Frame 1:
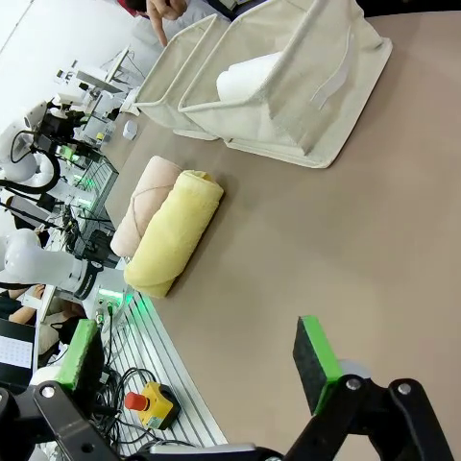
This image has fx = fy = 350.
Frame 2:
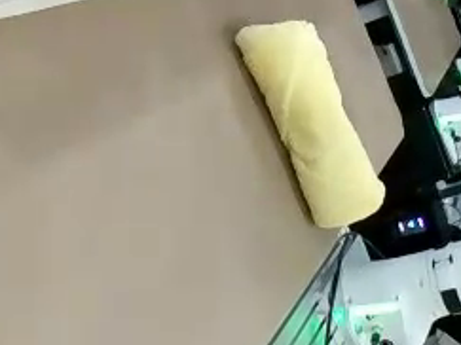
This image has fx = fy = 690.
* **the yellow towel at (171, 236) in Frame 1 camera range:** 54.2 centimeters
